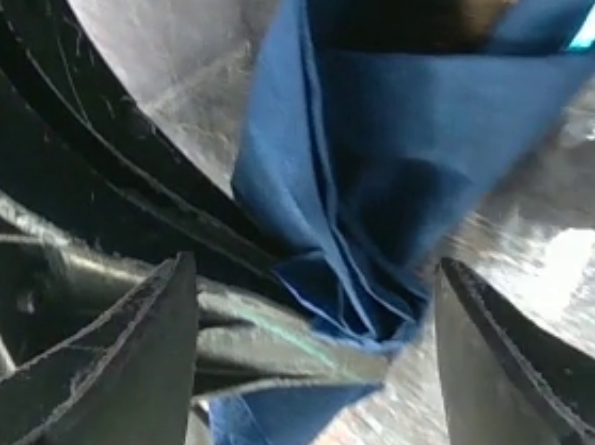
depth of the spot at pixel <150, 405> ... 0.11 meters
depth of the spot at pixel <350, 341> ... 0.18 meters
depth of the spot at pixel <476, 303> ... 0.12 meters
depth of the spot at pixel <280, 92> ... 0.15 meters
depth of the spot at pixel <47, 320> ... 0.18 meters
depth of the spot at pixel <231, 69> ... 0.19 meters
